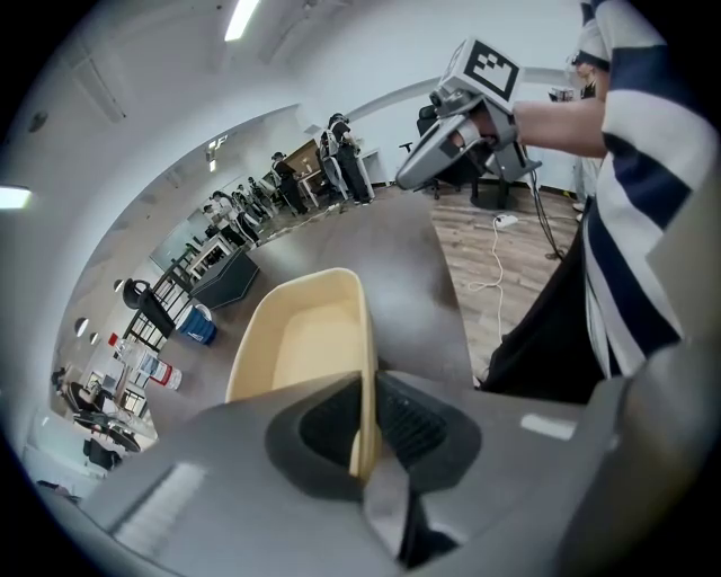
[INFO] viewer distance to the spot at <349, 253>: 37 centimetres
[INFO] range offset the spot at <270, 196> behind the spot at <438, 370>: 412 centimetres
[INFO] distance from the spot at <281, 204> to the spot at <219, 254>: 235 centimetres
